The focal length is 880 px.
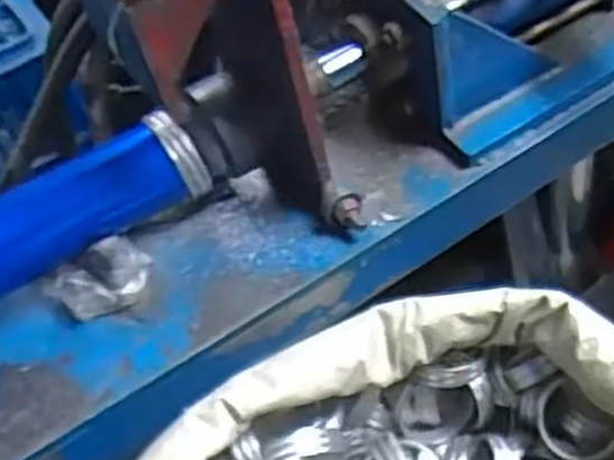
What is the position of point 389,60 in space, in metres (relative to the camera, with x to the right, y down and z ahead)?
(0.060, -0.117, 0.624)

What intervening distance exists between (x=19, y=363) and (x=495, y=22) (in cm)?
38.7

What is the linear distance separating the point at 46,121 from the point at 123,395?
16.12 inches

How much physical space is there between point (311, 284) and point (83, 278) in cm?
13.9

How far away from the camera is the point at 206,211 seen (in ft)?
2.10

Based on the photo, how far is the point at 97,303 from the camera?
0.59m

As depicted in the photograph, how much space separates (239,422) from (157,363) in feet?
0.27

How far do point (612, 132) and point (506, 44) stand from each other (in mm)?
124

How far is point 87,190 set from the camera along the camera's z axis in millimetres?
577

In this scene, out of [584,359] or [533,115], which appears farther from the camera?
[533,115]

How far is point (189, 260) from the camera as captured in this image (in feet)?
2.02

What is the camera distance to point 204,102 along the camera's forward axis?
0.58 meters

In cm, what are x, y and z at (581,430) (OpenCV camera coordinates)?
(18.5, 13.5, 56.6)

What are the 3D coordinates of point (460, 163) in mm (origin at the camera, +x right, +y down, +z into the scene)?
(110, -48, 625)

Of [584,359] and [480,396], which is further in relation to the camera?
[480,396]

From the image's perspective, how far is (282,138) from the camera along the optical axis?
603mm

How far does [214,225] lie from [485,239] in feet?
1.43

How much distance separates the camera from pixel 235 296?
0.59 meters

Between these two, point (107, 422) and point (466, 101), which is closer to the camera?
point (107, 422)

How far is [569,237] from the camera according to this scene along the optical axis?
0.97 meters

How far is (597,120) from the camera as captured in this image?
655 mm
